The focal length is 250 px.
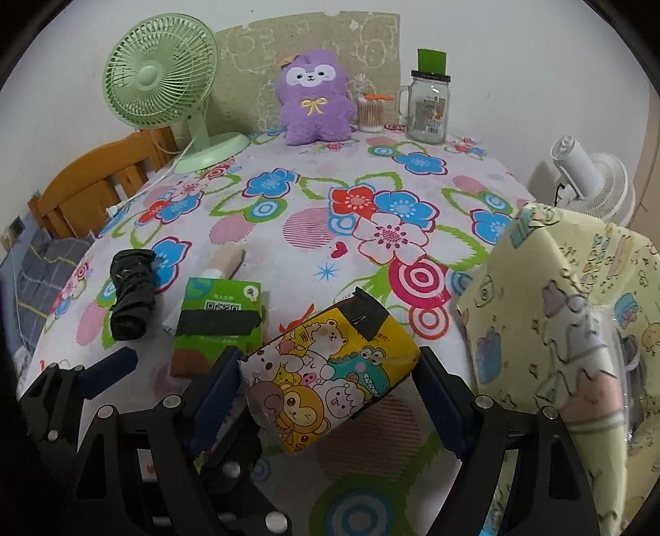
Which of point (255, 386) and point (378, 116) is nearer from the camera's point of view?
point (255, 386)

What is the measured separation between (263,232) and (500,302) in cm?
21.4

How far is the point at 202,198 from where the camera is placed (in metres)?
0.314

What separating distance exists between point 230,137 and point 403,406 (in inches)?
21.80

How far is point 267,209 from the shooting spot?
0.896 feet

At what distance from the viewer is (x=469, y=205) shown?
0.846 ft

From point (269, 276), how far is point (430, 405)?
158 mm

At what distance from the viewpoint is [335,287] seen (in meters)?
0.194

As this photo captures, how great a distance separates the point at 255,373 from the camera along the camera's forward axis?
4.04 inches

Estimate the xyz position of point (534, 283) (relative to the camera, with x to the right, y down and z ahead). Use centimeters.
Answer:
(8.5, 0.0, 7.9)

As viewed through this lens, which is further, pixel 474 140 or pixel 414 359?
pixel 474 140

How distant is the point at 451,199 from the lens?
266 mm

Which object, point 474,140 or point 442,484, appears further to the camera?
point 474,140

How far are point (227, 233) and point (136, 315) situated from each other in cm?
13.1

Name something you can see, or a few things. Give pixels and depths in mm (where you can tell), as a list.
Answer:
- yellow cartoon-print tissue pack (326,392): 96 mm
- flowered tablecloth (371,231): 234 mm
- white fan (590,182)

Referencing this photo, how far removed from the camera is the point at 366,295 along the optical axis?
128 mm

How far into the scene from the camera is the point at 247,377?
0.333 feet

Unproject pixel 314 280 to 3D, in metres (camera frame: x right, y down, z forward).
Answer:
(-0.011, -0.002, 0.200)
